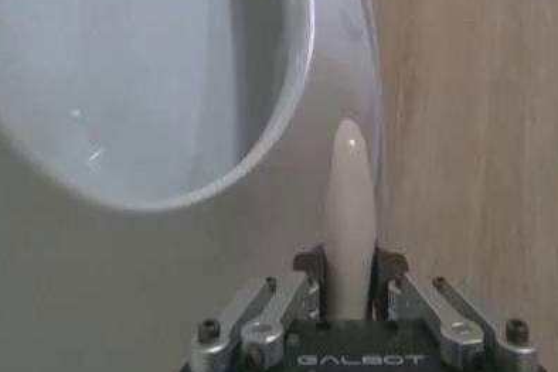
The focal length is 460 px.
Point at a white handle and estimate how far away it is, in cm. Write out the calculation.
Location: (347, 210)
Endpoints: (326, 219), (376, 219)
Apparent size = 376 - 326 = 50 px
True size ≈ 2.0 cm
Depth = focal length * true size / apparent size = 460 * 2.0 / 50 = 18.4 cm
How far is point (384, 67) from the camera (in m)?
0.70
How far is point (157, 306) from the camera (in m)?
0.20
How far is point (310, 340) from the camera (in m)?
0.13
